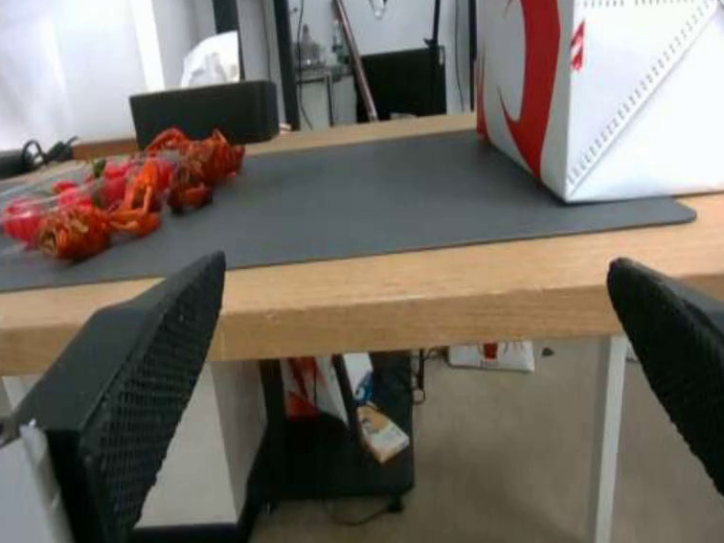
Tell which is farther away: the leftovers seen at (133, 190) or the point at (53, 75).
(A) the leftovers seen at (133, 190)
(B) the point at (53, 75)
-> (B) the point at (53, 75)
what depth is the point at (482, 133) at
(A) 27.1 cm
(B) 12.9 cm
(C) 56.8 cm
-> (C) 56.8 cm
in the picture how much farther away the point at (350, 39) is than the mat seen at (373, 198)
(A) 222.6 cm
(B) 745.8 cm
(C) 121.6 cm
(D) 407.4 cm
-> (A) 222.6 cm
In terms of depth, which comes first from the camera: the bag seen at (679, 46) or the point at (17, 517)?
(A) the point at (17, 517)
(B) the bag seen at (679, 46)
-> (A) the point at (17, 517)
How far away from the viewer does the point at (565, 368) sit?
(A) 266.6 cm
(B) 159.4 cm
-> (B) 159.4 cm
So how far away from us is the point at (256, 240) in this picture?
(A) 32.9 cm
(B) 18.2 cm
-> (A) 32.9 cm
How far into the scene is the point at (223, 436), counting from the camera?
(A) 165.5 cm
(B) 111.9 cm
-> (B) 111.9 cm
Next, the distance between the bag seen at (679, 46) and the leftovers seen at (133, 190).
(A) 71.7 cm
(B) 39.7 cm
-> (B) 39.7 cm
